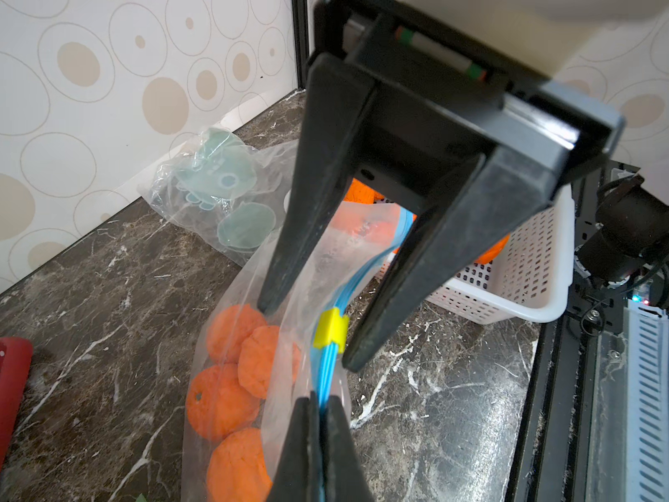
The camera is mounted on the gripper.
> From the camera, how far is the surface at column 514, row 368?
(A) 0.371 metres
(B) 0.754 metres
(A) 0.371 metres
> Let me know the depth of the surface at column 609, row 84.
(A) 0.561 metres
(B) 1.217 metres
(A) 0.561 metres
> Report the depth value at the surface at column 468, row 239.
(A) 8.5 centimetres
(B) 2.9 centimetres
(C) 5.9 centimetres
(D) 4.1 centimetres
(A) 8.5 centimetres
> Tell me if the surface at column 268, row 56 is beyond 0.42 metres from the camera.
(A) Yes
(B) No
(A) Yes
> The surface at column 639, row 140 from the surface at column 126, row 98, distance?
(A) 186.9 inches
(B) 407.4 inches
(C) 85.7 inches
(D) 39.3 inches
(D) 39.3 inches
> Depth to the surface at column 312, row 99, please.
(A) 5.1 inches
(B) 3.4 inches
(B) 3.4 inches
